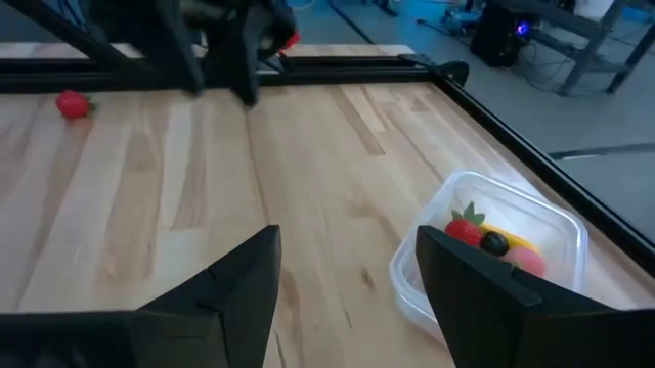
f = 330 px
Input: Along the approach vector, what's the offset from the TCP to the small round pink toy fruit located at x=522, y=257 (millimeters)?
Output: 149 millimeters
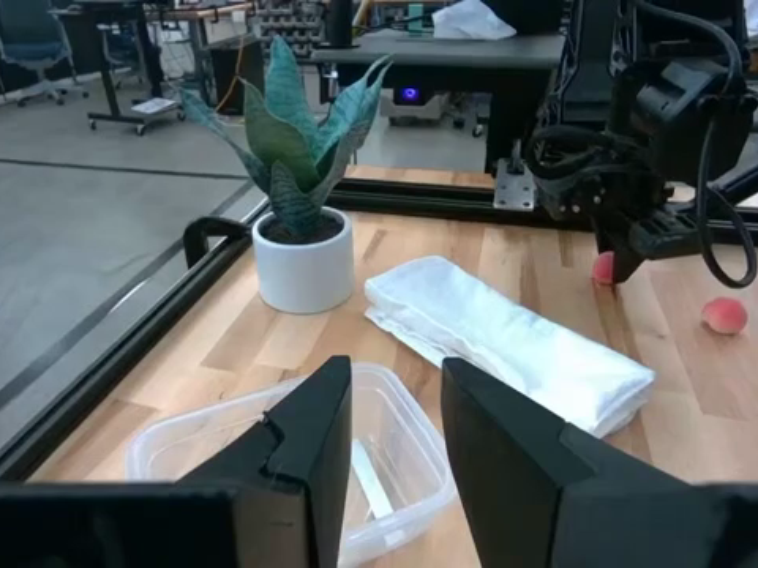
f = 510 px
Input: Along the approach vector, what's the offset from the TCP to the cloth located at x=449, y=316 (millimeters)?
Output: 310 millimeters
